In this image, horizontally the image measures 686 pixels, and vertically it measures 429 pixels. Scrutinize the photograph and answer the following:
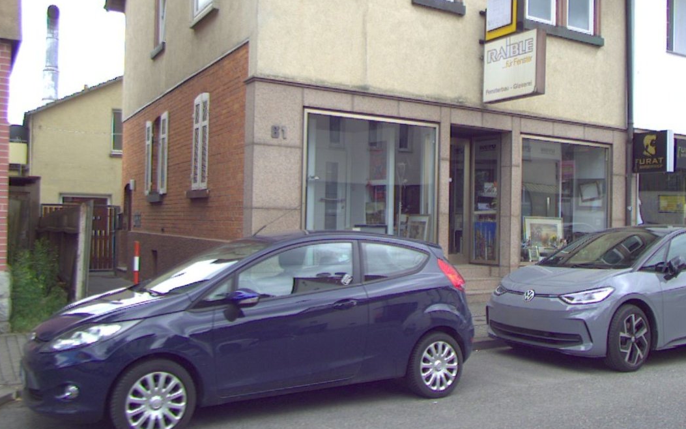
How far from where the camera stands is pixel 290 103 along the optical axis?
9510 mm

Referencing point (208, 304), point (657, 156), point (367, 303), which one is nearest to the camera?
point (208, 304)

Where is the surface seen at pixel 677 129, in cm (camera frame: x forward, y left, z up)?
(1402, -739, 181)

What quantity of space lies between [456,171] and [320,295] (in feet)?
34.7

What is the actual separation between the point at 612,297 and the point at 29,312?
701cm

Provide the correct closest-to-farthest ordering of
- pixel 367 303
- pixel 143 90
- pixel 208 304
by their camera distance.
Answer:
pixel 208 304 → pixel 367 303 → pixel 143 90

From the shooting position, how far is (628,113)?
13189mm

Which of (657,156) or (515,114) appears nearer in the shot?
(515,114)

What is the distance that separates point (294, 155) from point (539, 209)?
6.47 metres

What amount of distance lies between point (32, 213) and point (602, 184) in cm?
1403

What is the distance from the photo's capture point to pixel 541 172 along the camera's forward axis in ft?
44.9

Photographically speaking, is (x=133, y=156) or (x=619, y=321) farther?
(x=133, y=156)

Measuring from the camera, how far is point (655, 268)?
24.0 ft

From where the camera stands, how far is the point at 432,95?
10.8 m

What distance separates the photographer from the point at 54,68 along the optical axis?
45.2 meters

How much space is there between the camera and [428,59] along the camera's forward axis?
10792 millimetres

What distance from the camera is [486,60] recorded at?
11.1m

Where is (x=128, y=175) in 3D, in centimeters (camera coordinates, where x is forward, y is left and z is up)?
(1631, 543, 94)

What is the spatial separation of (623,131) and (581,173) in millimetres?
1169

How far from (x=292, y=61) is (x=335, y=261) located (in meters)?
4.78

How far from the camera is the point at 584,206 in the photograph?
44.5ft

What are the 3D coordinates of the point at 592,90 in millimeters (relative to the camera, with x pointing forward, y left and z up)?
(12863, -5044, 2391)
